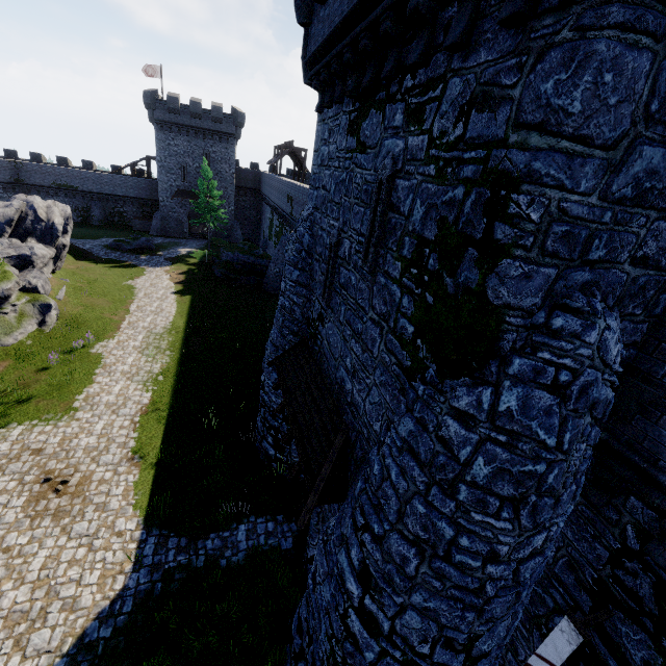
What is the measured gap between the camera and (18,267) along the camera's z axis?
2020cm

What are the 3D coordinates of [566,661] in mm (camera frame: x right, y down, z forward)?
(4333, 6089, 6176)

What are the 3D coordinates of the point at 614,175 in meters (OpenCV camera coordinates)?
(2.78, -1.56, 3.29)

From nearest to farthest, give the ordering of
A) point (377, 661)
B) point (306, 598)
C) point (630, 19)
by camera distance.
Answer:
point (630, 19)
point (377, 661)
point (306, 598)

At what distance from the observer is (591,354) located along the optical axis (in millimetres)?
3768

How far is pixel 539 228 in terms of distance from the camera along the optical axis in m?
3.42

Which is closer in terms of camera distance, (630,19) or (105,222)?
(630,19)

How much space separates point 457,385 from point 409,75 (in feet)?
16.5

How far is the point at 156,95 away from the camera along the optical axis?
4047 centimetres

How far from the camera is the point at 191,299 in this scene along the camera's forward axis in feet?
92.5

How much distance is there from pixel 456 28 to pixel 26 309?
952 inches

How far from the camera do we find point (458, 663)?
4.93 m

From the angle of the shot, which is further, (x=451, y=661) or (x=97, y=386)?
(x=97, y=386)

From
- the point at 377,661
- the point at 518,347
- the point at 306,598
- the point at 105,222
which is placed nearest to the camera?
the point at 518,347

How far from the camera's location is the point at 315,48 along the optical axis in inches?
349

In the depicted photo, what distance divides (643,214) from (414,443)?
12.8 ft

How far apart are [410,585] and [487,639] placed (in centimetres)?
138

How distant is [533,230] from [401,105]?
373 centimetres

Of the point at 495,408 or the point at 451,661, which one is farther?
the point at 451,661

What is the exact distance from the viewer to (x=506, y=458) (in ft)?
12.8

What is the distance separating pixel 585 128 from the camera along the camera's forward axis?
3.04 m

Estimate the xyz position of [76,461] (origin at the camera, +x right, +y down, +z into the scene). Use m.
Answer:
(-9.53, 4.78, 12.38)

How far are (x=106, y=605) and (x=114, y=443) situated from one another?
235 inches
